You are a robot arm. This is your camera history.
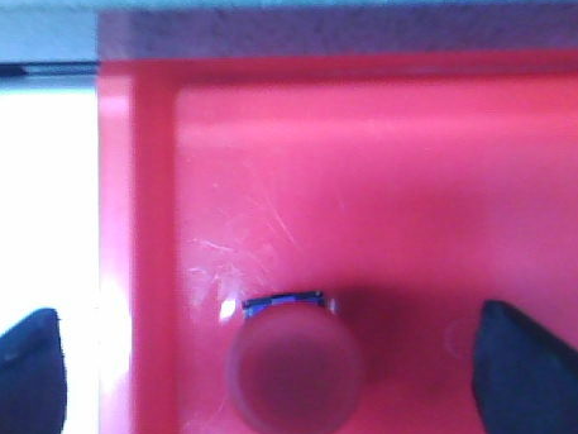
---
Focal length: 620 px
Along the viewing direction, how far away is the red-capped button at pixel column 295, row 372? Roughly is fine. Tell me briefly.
I'd estimate 17 cm.
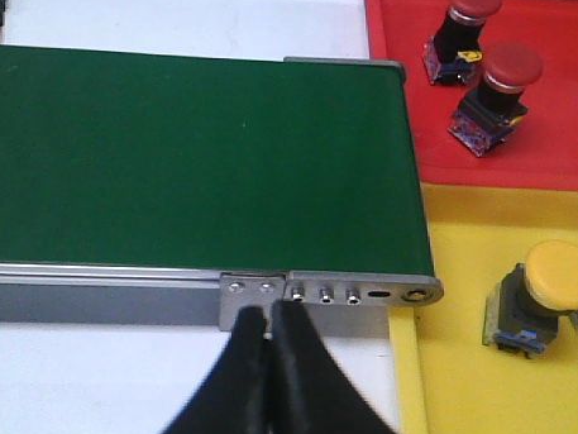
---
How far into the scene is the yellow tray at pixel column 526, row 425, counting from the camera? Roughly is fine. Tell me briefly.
It's 35 cm away.
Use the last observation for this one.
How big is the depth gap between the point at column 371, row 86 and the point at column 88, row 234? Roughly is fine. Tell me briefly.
Roughly 7 cm farther from the camera.
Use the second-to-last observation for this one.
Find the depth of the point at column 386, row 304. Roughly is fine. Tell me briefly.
Maybe 25 cm.
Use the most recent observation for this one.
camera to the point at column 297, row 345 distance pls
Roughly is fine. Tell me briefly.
Maybe 10 cm.
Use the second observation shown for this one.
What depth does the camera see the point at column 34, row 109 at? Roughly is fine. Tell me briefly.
I'd say 35 cm.
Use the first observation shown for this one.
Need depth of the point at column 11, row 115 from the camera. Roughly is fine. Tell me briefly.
It's roughly 25 cm from the lens.
